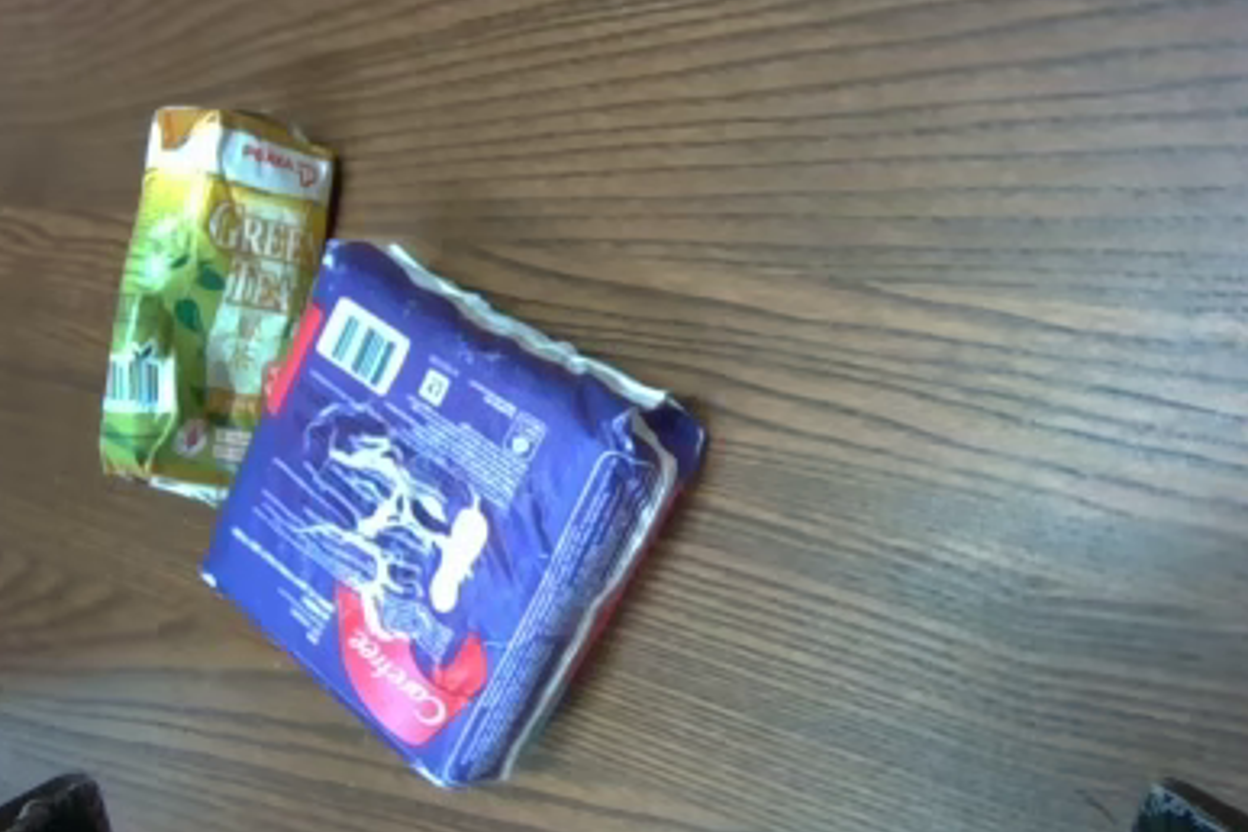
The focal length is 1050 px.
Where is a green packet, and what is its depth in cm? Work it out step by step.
Position in the image: (230, 217)
Endpoints: (178, 492), (250, 118)
Apparent span = √((250 − 178)² + (492 − 118)²) = 381 px
True span ≈ 13.4 cm
Depth = focal length × true span / apparent span = 1050 × 13.4 / 381 = 36.9 cm
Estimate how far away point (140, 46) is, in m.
0.464
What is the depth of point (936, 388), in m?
0.291
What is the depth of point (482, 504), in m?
0.291
